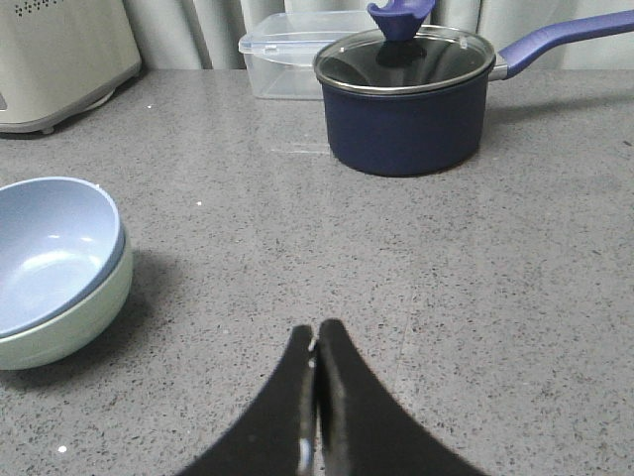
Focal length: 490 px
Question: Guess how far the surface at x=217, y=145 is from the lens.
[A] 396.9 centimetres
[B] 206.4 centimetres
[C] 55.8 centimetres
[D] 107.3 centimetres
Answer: [C] 55.8 centimetres

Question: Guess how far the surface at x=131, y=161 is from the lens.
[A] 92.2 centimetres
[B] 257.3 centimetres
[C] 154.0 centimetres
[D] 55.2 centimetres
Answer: [D] 55.2 centimetres

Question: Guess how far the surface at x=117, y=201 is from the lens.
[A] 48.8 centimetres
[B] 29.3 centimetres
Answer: [A] 48.8 centimetres

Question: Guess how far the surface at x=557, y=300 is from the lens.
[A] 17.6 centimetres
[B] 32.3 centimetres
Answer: [B] 32.3 centimetres

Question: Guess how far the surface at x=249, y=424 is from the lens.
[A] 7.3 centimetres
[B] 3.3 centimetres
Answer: [A] 7.3 centimetres

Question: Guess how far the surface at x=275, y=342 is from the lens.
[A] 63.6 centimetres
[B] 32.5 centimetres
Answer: [B] 32.5 centimetres

